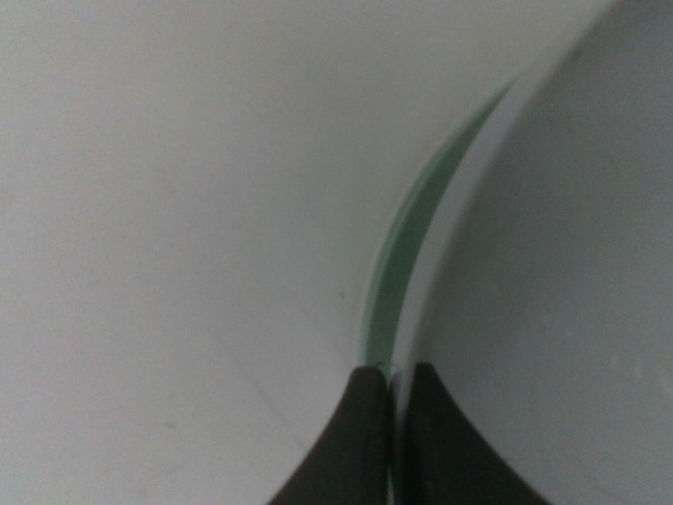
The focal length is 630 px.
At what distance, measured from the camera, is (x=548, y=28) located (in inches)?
7.60

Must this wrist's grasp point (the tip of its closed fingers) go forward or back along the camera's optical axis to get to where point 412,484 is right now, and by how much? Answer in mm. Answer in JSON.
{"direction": "back", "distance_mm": 29}

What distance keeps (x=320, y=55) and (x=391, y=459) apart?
0.115 meters

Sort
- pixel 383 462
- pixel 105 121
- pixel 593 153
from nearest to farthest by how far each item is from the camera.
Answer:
pixel 383 462
pixel 593 153
pixel 105 121

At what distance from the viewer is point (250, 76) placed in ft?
0.563

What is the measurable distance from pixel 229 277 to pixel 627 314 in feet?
0.334

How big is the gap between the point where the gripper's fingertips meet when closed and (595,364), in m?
0.048

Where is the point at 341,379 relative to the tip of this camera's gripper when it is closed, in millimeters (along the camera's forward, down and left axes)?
(71, 7, 9)

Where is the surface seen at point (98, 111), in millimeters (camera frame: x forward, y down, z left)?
(163, -35, 59)

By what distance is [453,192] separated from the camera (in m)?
0.182

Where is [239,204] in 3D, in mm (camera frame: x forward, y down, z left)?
(175, -13, 27)

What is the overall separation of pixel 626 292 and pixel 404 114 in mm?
83

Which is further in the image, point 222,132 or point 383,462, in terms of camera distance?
point 222,132

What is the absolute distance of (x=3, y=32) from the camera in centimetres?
15.5

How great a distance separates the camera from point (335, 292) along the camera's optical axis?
7.31 inches

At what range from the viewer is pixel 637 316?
0.133 metres

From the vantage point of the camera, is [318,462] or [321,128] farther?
[321,128]

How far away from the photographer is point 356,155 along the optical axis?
0.182 m

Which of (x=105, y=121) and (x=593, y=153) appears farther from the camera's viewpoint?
(x=105, y=121)

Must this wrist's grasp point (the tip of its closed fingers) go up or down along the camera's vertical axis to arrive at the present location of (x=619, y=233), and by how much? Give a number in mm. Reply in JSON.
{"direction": "up", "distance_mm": 35}

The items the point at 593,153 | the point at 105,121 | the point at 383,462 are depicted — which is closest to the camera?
the point at 383,462

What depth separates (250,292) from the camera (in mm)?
179

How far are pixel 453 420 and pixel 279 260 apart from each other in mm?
95

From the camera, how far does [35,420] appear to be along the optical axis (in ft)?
0.553

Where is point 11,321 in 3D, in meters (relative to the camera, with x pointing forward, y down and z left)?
(0.164, 0.017, 0.081)

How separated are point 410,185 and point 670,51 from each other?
8.3 centimetres

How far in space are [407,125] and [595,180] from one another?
73 mm
